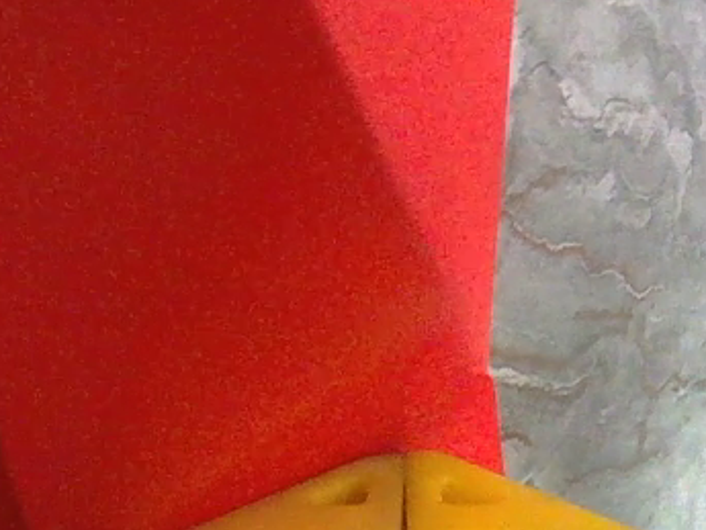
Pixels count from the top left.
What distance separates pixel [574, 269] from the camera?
approximately 12 centimeters
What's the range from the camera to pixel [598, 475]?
approximately 15 centimeters
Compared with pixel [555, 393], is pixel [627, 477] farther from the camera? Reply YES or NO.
YES
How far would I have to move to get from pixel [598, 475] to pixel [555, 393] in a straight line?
approximately 3 centimeters
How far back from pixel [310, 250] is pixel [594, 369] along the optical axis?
approximately 6 centimeters
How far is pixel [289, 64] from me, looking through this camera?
approximately 7 centimeters
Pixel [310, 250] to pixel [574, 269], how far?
approximately 6 centimeters
